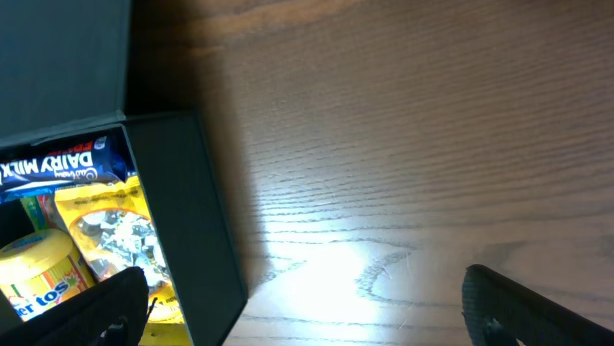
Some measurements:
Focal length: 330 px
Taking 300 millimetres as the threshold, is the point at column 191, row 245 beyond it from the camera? No
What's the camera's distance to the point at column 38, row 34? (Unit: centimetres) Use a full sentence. From where the picture was taken, the point at column 38, row 34 is about 22.2 centimetres away.
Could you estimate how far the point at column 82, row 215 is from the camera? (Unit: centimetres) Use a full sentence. Seen from the camera, the point at column 82, row 215 lies at a depth of 24.5 centimetres.
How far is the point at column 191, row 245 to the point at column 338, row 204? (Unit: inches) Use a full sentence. The vector from the point at column 191, row 245 to the point at column 338, row 204 has a length of 4.5 inches.
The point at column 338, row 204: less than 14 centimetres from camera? No
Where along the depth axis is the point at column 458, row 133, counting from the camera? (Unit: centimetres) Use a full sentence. The point at column 458, row 133 lies at roughly 22.3 centimetres from the camera.
